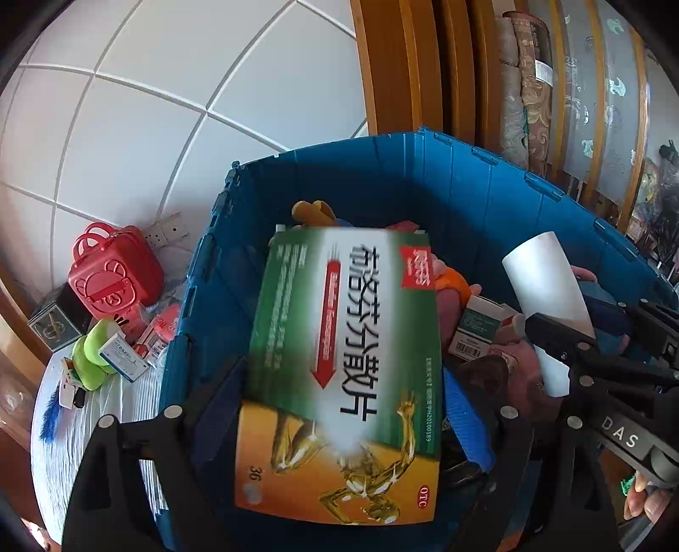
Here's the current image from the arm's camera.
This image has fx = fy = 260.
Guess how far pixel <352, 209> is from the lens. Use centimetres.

55.1

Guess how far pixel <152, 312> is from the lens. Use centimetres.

59.6

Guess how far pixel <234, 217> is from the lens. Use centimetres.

29.0

